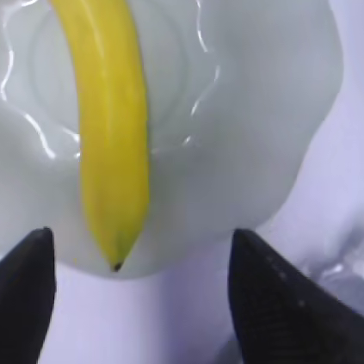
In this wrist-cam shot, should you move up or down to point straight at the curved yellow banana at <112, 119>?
up
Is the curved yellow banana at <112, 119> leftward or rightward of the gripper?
left
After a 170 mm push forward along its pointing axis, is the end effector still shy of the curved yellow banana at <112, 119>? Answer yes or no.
no
